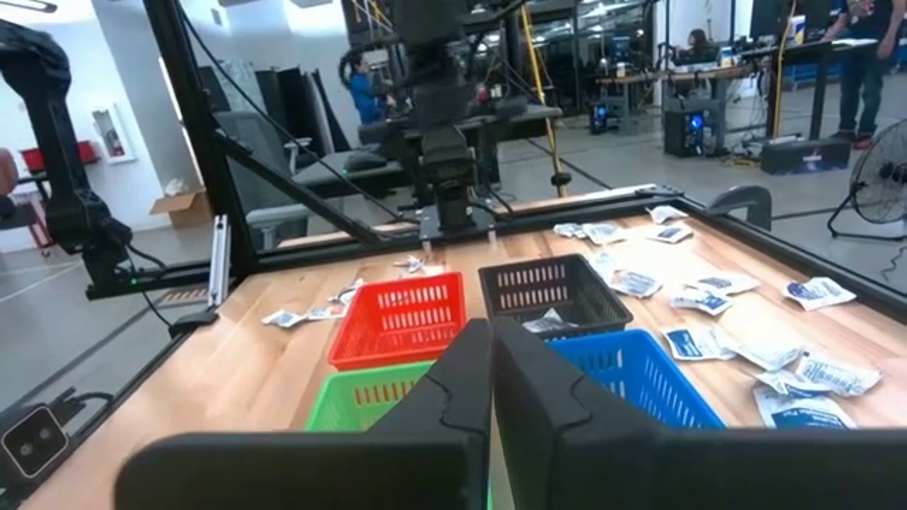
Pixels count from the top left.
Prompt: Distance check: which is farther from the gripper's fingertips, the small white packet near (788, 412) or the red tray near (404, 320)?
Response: red tray

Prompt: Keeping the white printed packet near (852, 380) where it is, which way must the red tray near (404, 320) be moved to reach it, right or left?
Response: right

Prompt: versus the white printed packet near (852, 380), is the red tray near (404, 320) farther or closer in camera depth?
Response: farther

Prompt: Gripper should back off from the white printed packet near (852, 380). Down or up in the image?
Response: up

